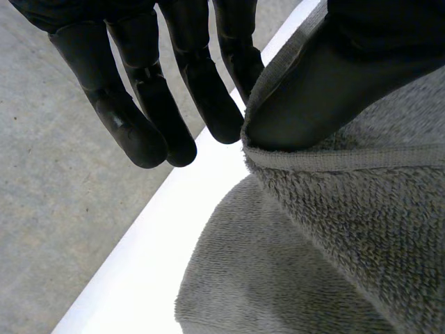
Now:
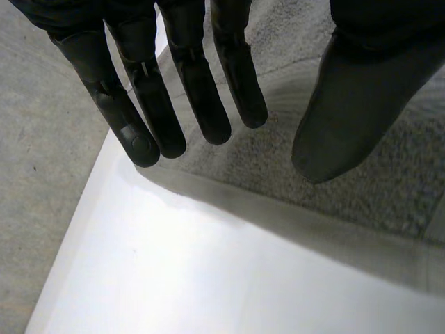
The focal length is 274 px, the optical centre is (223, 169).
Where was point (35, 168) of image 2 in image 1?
[87, 210]
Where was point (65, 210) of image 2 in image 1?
[99, 253]
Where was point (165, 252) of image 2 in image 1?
out of view
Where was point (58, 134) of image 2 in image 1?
[116, 184]
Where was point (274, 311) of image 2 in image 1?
out of view
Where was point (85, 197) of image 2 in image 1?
[121, 248]
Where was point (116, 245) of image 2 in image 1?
[138, 320]
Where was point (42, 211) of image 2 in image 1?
[80, 249]
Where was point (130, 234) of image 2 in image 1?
[154, 316]
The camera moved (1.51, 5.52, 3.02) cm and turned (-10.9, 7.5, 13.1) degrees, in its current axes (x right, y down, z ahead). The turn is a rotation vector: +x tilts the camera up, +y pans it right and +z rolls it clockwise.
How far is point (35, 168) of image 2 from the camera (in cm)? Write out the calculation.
Same point in image 1: (87, 210)
Lens distortion: small
Without the rotation = (87, 210) rotated by (10.9, -7.5, -13.1) degrees = (51, 195)
Parallax in y = 195 − 168 = 27 px
Pixels from centre = 195 − 169 = 26 px
Depth = (focal length × move down − pixels from centre × move ahead) ÷ parallax = (274 × 5.52 − 26 × 3.02) ÷ 27 = (1512.48 − 78.52) ÷ 27 = 1433.96 ÷ 27 = 53.1 cm
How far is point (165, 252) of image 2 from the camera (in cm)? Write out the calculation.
Same point in image 1: out of view, so can't triangulate
Depth ≈ 22.7 cm
